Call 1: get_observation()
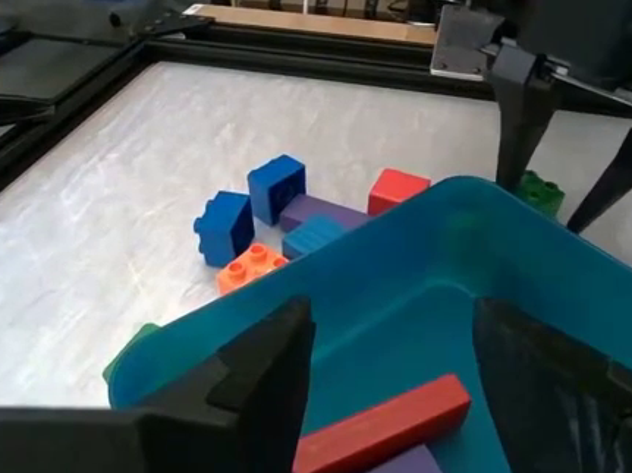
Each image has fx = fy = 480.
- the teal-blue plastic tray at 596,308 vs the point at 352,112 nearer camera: teal-blue plastic tray at 596,308
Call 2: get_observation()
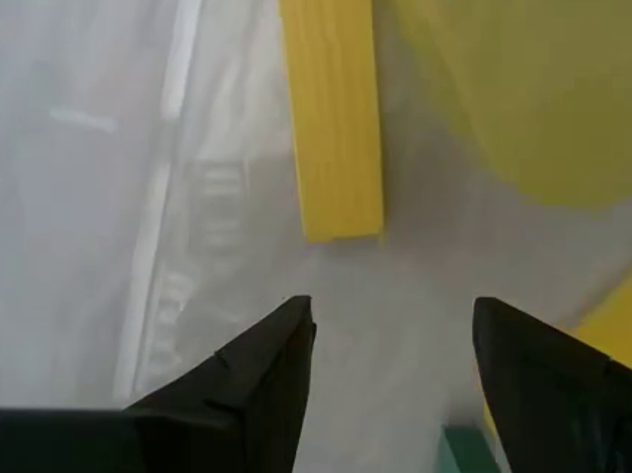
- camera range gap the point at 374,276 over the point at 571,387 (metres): 0.091
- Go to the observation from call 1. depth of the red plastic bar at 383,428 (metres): 0.181
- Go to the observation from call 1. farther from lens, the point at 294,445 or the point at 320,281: point at 320,281
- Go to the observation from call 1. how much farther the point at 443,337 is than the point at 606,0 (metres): 0.065
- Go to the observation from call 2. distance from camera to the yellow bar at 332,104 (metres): 0.129
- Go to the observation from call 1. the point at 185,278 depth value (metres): 0.273
